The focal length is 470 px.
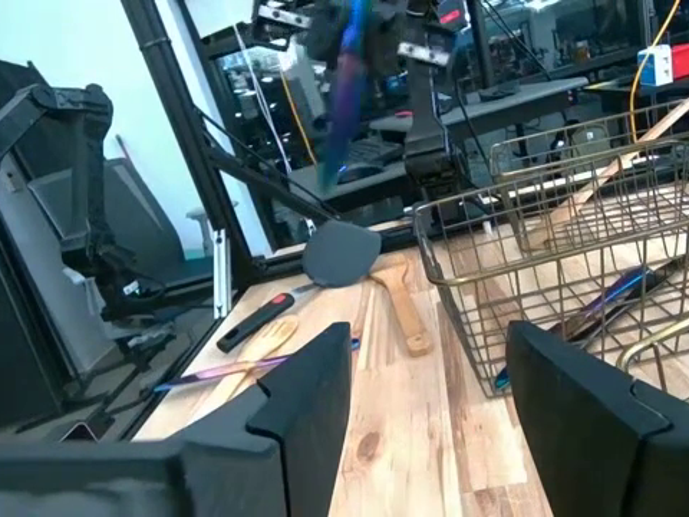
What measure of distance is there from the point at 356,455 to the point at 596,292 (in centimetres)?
29.5

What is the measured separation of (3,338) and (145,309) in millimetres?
2194

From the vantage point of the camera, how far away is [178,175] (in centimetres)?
342.8

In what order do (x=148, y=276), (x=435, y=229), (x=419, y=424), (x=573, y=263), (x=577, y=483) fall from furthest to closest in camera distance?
(x=148, y=276) → (x=435, y=229) → (x=573, y=263) → (x=419, y=424) → (x=577, y=483)

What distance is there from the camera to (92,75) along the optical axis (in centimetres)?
317.2

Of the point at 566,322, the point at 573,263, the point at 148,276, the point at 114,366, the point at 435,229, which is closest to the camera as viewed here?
the point at 566,322

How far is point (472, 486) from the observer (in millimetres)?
292

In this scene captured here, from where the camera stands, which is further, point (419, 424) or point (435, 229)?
point (435, 229)

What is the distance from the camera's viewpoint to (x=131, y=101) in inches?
128.68

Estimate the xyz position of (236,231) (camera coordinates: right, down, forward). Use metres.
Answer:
(-0.178, -0.044, 0.799)

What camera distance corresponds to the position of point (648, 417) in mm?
58

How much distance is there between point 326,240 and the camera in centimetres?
72.8

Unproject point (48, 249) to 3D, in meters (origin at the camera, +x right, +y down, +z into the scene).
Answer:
(-1.662, -0.052, 2.786)

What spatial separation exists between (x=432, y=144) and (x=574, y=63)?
3284mm

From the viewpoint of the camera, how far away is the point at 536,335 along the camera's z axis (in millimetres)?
92

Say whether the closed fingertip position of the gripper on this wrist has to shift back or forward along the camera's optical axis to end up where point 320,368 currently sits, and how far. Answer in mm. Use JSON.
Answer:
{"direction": "back", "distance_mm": 28}

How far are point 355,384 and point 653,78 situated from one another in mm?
2376

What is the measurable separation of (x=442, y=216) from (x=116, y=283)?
58.6 cm

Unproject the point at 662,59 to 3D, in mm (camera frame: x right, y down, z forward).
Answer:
(1497, -939, 2036)

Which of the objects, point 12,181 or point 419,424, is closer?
point 419,424

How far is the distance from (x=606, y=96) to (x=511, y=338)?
2.951m

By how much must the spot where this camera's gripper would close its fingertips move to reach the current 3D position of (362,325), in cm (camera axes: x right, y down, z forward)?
(0.1, 6.0, 44.2)

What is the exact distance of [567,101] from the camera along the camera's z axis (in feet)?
3.578

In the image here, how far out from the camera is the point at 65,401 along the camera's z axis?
8.850ft

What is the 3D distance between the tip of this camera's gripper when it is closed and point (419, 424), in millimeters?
281

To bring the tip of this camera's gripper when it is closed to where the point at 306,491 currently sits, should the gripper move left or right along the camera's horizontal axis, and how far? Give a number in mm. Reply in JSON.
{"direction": "left", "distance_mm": 27}

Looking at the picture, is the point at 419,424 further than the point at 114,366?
No
